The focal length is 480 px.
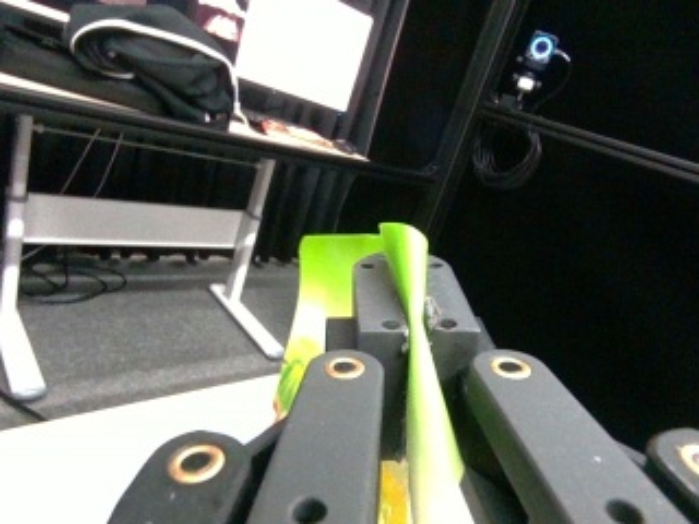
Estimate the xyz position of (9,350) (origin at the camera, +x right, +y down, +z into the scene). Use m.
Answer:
(-0.888, 0.232, 1.242)

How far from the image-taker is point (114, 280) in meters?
1.79

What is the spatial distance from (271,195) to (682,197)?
1619 millimetres

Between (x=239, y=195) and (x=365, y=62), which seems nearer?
(x=365, y=62)

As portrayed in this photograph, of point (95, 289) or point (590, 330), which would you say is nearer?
point (590, 330)

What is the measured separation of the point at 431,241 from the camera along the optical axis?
157.2cm

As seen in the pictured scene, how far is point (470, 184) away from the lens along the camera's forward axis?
61.60 inches

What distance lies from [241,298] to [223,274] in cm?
19.3

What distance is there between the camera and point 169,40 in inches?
37.80

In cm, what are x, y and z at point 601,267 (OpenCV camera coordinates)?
(68.2, 1.5, 126.7)

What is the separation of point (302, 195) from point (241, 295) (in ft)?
1.98

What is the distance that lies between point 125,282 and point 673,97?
1.83 metres

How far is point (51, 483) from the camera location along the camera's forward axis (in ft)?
0.92

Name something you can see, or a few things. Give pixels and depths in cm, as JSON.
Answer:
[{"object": "monitor", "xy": [302, 49], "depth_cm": 158.1}, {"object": "metal-legged workbench", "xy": [114, 219], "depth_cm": 151.3}]

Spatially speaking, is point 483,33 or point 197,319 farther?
point 197,319

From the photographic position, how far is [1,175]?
150.3cm

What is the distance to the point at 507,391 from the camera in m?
0.07

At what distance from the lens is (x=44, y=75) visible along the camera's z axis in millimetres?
881
